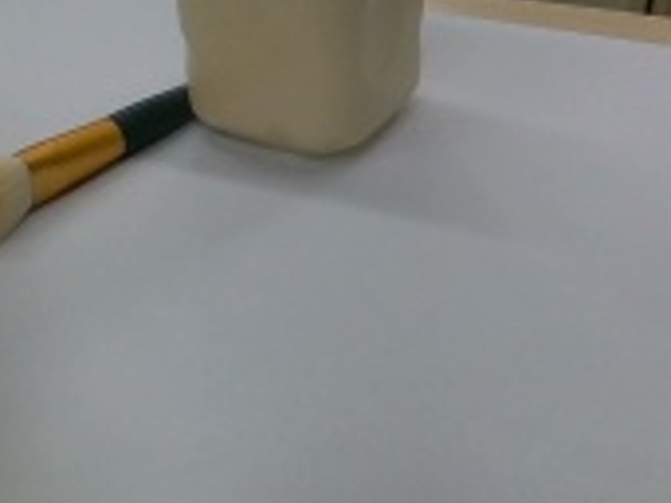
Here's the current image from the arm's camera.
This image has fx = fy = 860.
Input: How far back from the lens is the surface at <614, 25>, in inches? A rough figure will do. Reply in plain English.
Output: The distance from the camera to the surface at <614, 25> is 20 in.
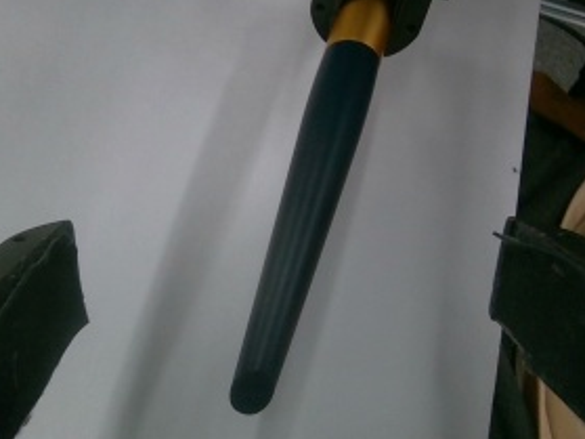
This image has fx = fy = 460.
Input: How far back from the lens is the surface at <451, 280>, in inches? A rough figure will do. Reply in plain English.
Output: The distance from the camera to the surface at <451, 280> is 7 in.
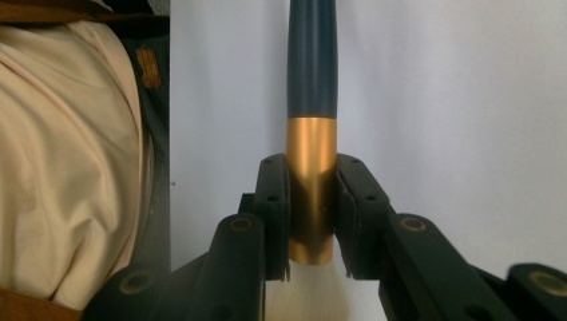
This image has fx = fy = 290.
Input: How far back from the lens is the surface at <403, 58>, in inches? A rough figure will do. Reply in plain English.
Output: The distance from the camera to the surface at <403, 58> is 6 in.
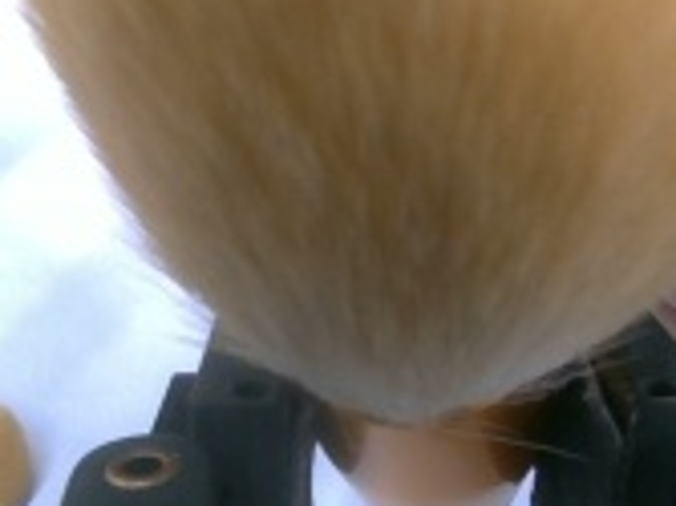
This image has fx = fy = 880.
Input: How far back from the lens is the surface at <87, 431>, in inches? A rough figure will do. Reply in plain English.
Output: The distance from the camera to the surface at <87, 431> is 10 in.
